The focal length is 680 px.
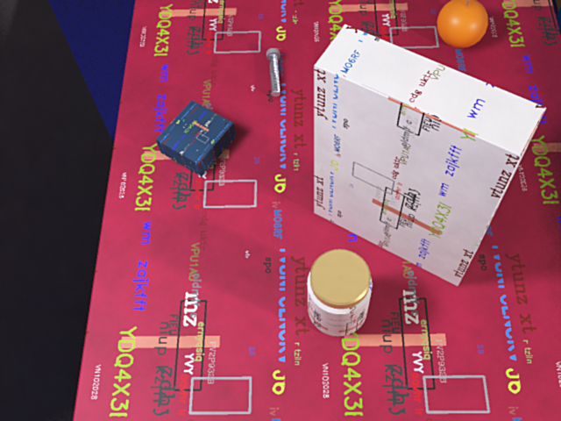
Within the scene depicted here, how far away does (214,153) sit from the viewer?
860mm

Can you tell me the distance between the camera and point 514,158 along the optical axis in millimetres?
547

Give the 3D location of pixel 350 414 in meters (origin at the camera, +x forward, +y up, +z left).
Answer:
(0.715, -0.215, -0.073)

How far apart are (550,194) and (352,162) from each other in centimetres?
29.5

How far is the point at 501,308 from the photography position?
76.4 centimetres

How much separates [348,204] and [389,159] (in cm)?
13.0

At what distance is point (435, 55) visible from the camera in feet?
3.097

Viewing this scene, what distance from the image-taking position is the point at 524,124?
21.82 inches

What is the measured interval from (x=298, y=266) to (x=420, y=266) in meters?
0.142

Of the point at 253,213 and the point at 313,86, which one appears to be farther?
the point at 313,86

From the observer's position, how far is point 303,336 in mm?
758

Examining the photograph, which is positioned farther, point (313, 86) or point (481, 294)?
point (313, 86)

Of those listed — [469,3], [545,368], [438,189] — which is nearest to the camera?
[438,189]

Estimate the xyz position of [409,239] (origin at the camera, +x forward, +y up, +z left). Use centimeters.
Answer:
(75.1, -3.2, -14.3)

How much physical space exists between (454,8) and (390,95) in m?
0.398

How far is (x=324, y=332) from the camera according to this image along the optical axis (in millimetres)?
752

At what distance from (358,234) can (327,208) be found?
51 millimetres

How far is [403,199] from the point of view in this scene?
69.2 centimetres

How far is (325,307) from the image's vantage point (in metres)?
0.690

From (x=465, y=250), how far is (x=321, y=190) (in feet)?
0.573

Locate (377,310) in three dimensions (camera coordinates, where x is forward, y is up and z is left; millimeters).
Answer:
(769, -114, -110)

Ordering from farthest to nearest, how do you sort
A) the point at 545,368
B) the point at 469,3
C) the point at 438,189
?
the point at 469,3, the point at 545,368, the point at 438,189

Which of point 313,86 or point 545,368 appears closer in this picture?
point 545,368
